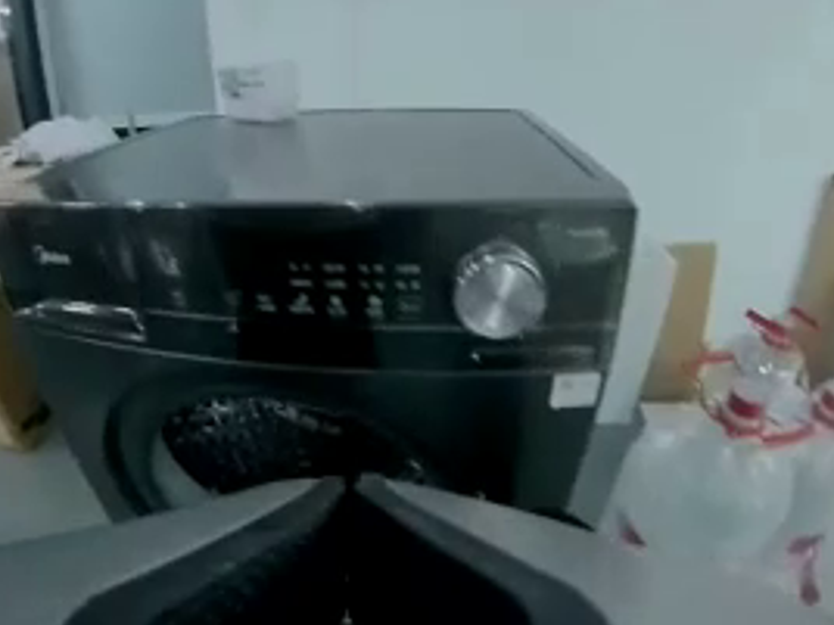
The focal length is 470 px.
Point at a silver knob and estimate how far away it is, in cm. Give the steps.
Position in the image: (496, 287)
Edge pixels: (499, 237), (499, 340)
Apparent span = 340 − 237 = 103 px
Actual span ≈ 7.5 cm
Distance = focal length × actual span ÷ apparent span = 470 × 7.5 ÷ 103 = 34.2 cm
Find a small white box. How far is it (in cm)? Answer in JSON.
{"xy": [256, 88], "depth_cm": 68.8}
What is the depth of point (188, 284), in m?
0.37
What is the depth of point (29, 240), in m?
0.40
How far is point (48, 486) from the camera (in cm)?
102.9
